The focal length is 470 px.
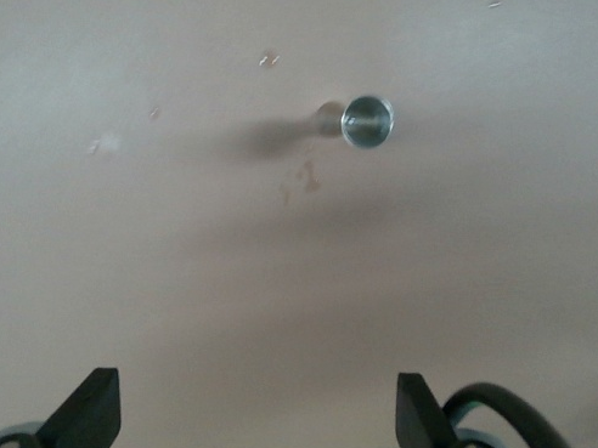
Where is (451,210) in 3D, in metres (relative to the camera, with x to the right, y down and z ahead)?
(0.190, -0.017, 0.591)

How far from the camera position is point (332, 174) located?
0.548 meters

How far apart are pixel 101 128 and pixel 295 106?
20.8cm

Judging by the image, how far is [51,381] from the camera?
0.533 meters

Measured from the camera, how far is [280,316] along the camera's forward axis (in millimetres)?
574

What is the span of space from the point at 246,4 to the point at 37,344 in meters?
0.437

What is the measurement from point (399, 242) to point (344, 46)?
0.788 ft

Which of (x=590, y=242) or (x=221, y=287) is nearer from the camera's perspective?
(x=221, y=287)

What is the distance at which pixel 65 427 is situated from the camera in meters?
0.115

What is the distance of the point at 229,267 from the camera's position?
54.7 centimetres

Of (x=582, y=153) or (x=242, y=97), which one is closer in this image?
(x=242, y=97)

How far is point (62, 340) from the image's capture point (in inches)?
20.68

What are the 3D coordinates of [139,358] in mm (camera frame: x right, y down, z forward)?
(-188, 158, 549)

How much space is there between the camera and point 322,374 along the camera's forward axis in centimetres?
60.5

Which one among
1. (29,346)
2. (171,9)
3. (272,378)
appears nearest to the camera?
(171,9)

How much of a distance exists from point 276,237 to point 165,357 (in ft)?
0.637

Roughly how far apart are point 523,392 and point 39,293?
65.1 cm

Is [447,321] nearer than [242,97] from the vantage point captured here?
No

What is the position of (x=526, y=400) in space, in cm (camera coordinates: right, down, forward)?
(32.8, 25.4, 68.5)

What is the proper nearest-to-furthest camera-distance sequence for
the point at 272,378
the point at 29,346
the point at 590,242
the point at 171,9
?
the point at 171,9, the point at 29,346, the point at 272,378, the point at 590,242

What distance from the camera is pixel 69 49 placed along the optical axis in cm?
46.1

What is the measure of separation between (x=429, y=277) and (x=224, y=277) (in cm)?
26.0

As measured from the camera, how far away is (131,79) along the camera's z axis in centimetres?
47.9
